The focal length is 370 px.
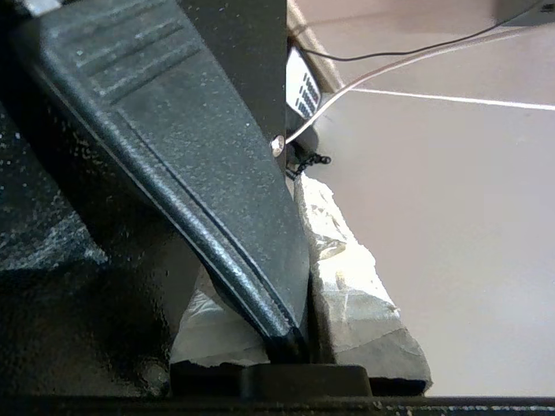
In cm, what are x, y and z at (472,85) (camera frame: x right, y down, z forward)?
(31.1, -19.6, 62.5)

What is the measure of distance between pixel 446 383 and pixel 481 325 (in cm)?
10.9

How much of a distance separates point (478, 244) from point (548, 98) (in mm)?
245

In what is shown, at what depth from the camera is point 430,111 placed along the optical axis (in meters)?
0.71

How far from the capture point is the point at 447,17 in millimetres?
465

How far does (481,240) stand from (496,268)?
49 millimetres

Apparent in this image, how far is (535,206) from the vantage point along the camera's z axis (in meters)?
0.62

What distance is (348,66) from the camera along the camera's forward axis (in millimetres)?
645

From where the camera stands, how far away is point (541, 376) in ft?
1.89

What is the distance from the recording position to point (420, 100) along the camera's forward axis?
724 millimetres

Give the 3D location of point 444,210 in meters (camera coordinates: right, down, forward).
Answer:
(0.288, 0.005, 0.672)

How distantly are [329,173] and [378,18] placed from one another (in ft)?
1.08

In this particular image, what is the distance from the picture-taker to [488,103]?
669 millimetres

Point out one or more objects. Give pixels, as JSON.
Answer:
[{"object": "flat black rectangular case", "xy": [197, 161]}]

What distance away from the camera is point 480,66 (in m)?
0.56

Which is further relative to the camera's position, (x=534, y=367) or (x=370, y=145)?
(x=370, y=145)
